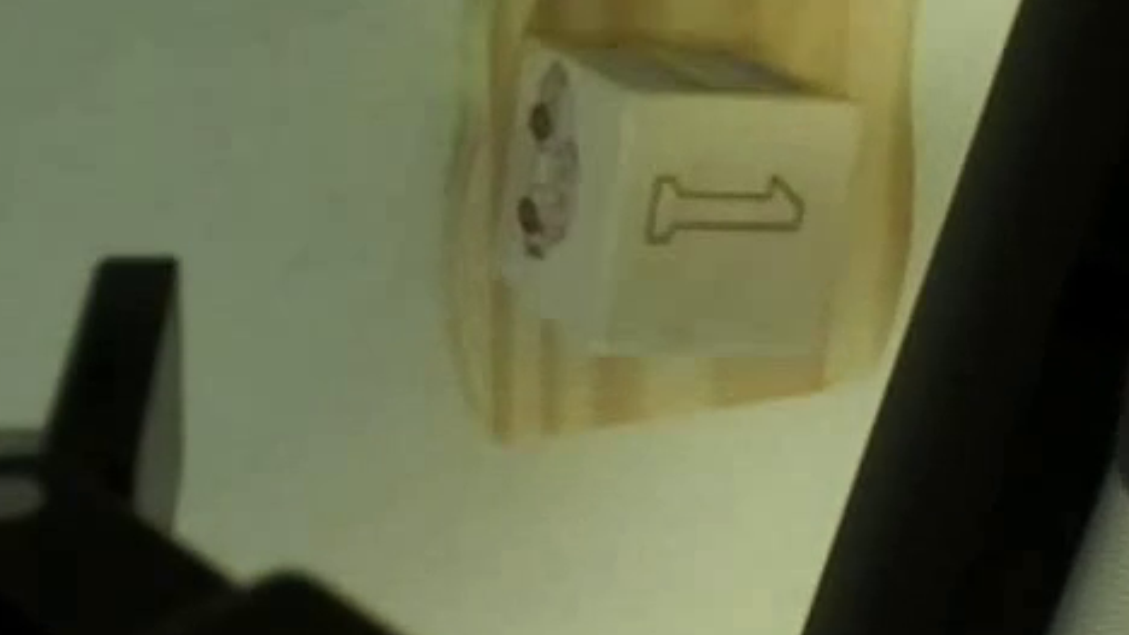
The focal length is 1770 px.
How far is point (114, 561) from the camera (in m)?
0.109
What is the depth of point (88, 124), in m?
0.216
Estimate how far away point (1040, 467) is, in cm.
30.1
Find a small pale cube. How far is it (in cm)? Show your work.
Location: (679, 172)
Endpoints: (506, 188), (844, 220)
Apparent size = sqrt((844 - 506)^2 + (220 - 188)^2) = 340 px
Real size: about 4.0 cm
Depth = focal length * real size / apparent size = 1770 * 4.0 / 340 = 20.8 cm
